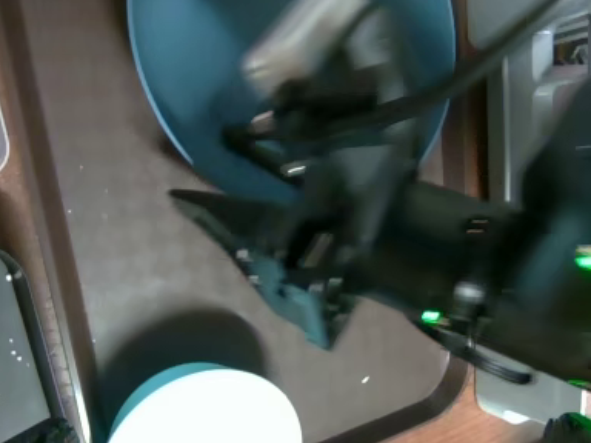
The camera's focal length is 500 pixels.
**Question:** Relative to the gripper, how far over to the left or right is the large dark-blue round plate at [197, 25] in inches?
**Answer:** left 2.5 inches

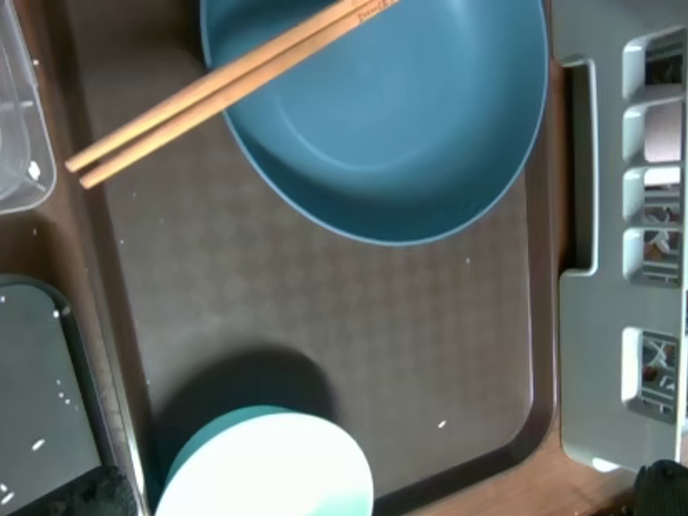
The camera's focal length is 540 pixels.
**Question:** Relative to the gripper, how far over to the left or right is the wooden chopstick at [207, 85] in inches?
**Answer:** left 2.8 inches

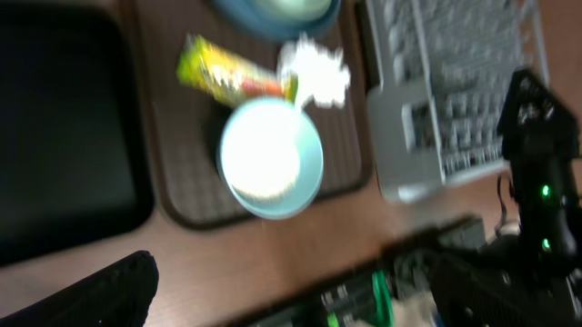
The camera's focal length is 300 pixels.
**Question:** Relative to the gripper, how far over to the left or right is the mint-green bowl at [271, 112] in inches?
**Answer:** left 0.9 inches

